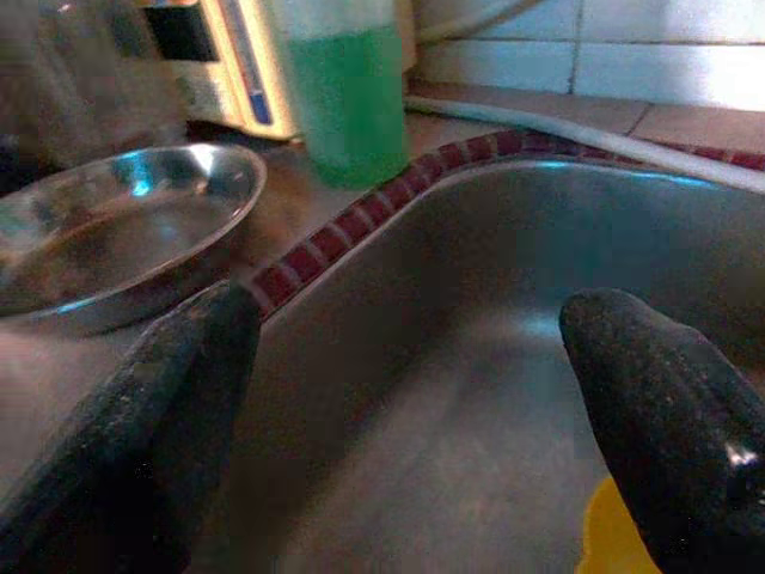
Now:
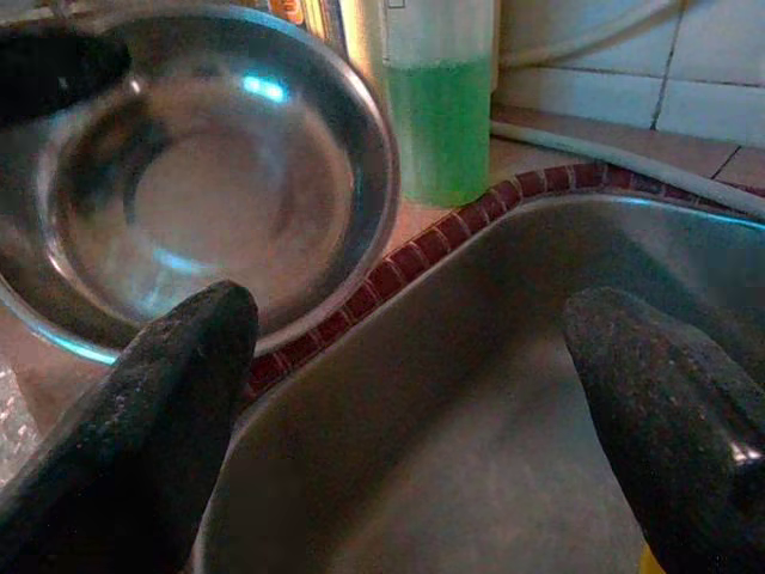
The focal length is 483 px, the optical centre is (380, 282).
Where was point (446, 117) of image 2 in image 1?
[354, 89]
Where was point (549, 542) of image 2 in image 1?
[501, 514]
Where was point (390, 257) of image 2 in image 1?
[308, 241]
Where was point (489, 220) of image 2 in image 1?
[413, 195]
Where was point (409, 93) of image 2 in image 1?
[312, 67]
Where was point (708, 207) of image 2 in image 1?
[624, 164]
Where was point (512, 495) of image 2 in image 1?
[463, 472]
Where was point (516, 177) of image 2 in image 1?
[438, 150]
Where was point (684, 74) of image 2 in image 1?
[594, 36]
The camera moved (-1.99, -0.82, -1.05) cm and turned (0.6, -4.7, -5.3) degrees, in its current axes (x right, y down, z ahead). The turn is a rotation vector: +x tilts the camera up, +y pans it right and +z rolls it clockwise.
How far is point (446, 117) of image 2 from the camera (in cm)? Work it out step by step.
Same point in image 1: (354, 89)
Lens distortion: small
Corrected for the turn = (354, 89) rotated by (-0.6, 4.7, 5.3) degrees = (411, 95)
Parallax in x = 411 - 446 = -35 px
Pixels from centre = 411 - 380 = 31 px
Depth = (focal length * move right - pixels from centre * move ahead) / parallax = (483 * (-1.99) - 31 * (-1.05)) / (-35) = (-961.17 - (-32.55)) / (-35) = -928.62 / (-35) = 26.5 cm
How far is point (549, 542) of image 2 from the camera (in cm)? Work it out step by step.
Same point in image 1: (501, 514)
Lens distortion: small
Corrected for the turn = (501, 514) rotated by (-0.6, 4.7, 5.3) degrees = (522, 538)
Parallax in x = 522 - 549 = -27 px
Pixels from centre = 522 - 380 = 142 px
Depth = (focal length * move right - pixels from centre * move ahead) / parallax = (483 * (-1.99) - 142 * (-1.05)) / (-27) = (-961.17 - (-149.1)) / (-27) = -812.07 / (-27) = 30.1 cm
